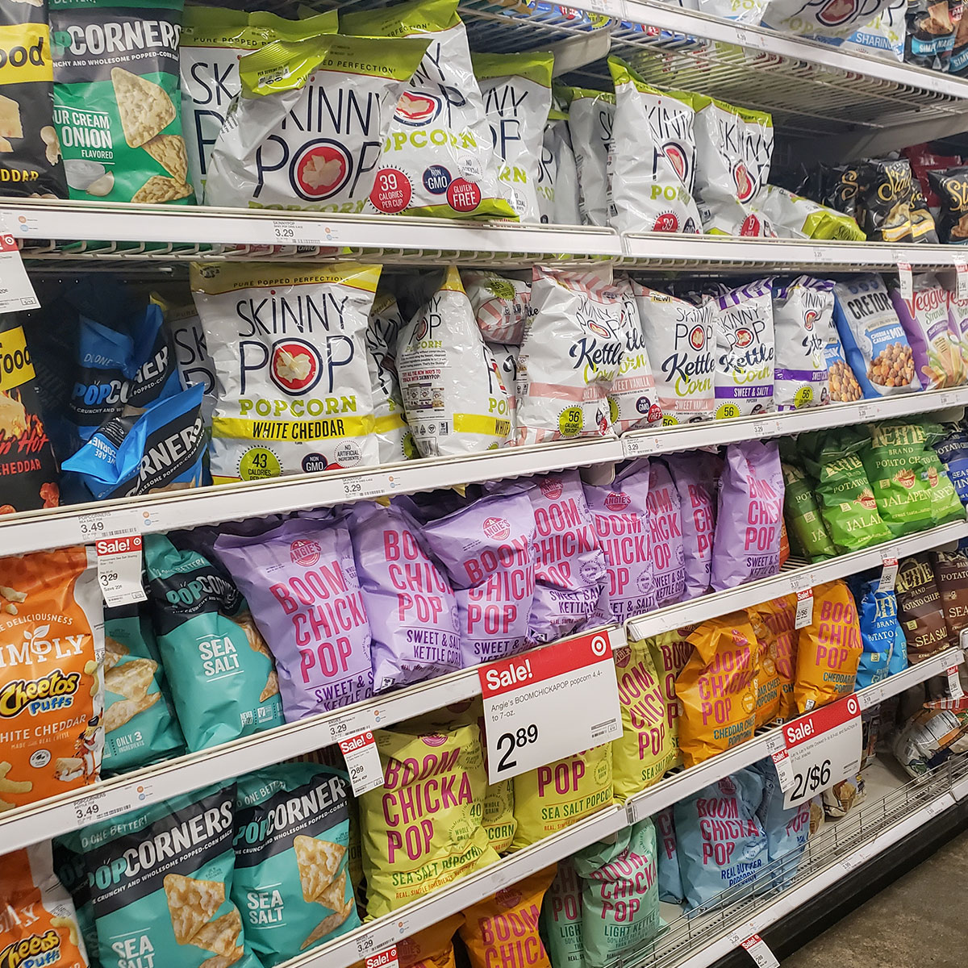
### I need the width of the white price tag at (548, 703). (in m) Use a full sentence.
The white price tag at (548, 703) measures 0.15 m across.

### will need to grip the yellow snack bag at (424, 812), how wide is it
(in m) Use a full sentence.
Side to side, the width of the yellow snack bag at (424, 812) is about 0.17 m.

